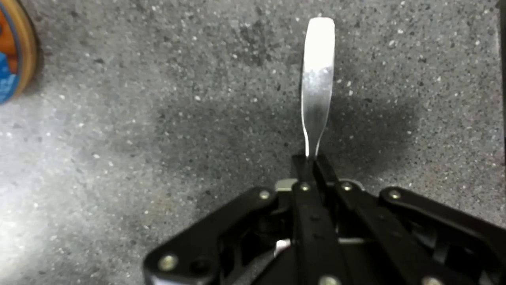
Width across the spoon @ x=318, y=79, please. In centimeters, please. About 1.7 cm.
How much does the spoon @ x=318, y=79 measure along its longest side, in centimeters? About 7.5 cm.
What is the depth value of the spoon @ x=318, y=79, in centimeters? About 15.4 cm.
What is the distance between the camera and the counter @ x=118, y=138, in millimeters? About 175 mm.
